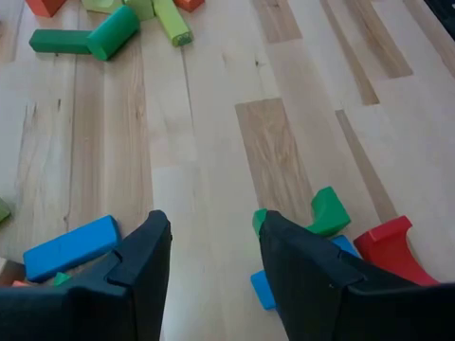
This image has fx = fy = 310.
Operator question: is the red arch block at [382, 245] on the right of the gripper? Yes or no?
Yes
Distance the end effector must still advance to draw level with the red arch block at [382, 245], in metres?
0.085 metres
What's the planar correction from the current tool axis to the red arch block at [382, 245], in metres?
0.126 metres right / 0.064 metres down
